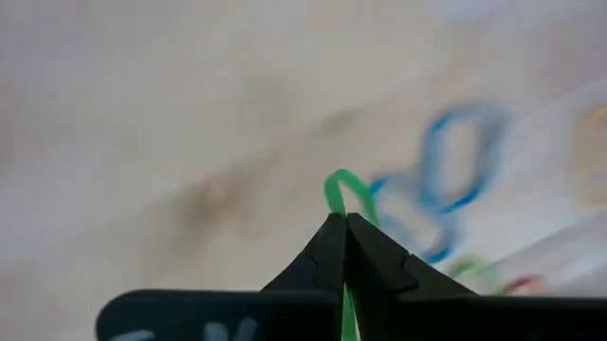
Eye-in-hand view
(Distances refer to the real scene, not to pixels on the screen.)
> how far is it the spot at <156, 301> to the spot at <329, 189>
14.9 cm.
> Is it the case that the spot at <227, 107> lies farther from the camera than the spot at <451, 235>?
Nope.
> Which is farther out, the spot at <156, 301> or the spot at <229, 175>?
The spot at <229, 175>.
> The spot at <470, 161> is how far from the camera?
19.0 cm.
> Along the viewing direction, how far away is the spot at <329, 189>?
18.1 cm.
> What is the Euclidean distance between the spot at <469, 82> and the spot at <451, 235>?
9.7 cm.
> Depth estimate for the spot at <469, 82>, please.
17.6 cm.
> Kindly provide the distance between the spot at <229, 175> and the spot at <227, 107>.
3.7 cm.
